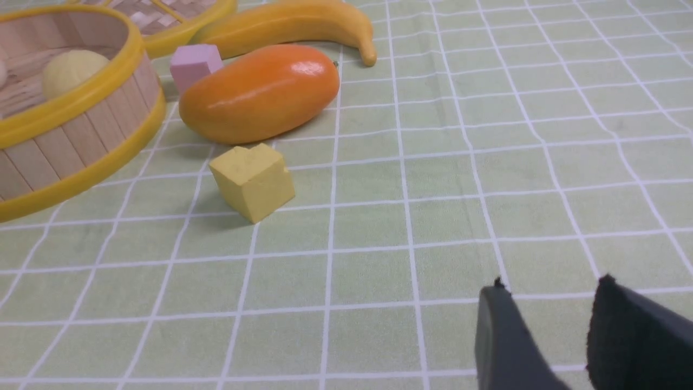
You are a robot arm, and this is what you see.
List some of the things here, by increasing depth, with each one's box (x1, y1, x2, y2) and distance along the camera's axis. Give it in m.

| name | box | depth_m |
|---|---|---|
| yellow cube | [210, 144, 295, 224] | 0.307 |
| round wooden basket | [0, 5, 166, 222] | 0.337 |
| orange papaya | [179, 44, 340, 145] | 0.362 |
| beige ball | [42, 50, 109, 100] | 0.372 |
| pink cube | [169, 44, 223, 95] | 0.418 |
| yellow banana | [188, 0, 377, 67] | 0.485 |

